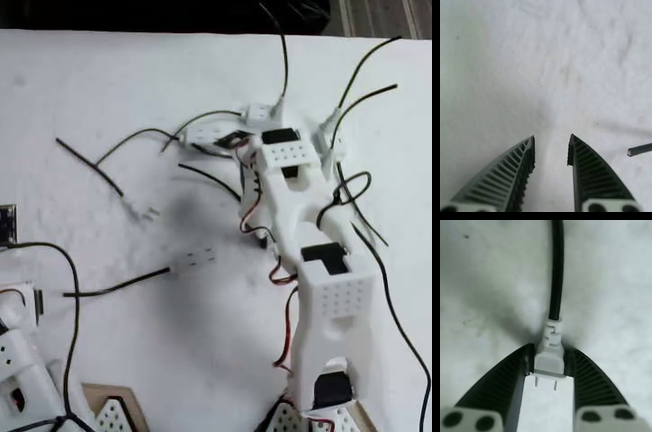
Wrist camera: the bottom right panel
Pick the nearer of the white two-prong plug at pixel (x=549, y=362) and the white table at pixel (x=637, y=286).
white table
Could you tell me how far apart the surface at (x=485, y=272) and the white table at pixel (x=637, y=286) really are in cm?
7.7
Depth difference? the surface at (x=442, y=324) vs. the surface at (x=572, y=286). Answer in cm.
3.0
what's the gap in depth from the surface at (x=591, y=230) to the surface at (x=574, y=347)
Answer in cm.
4.3
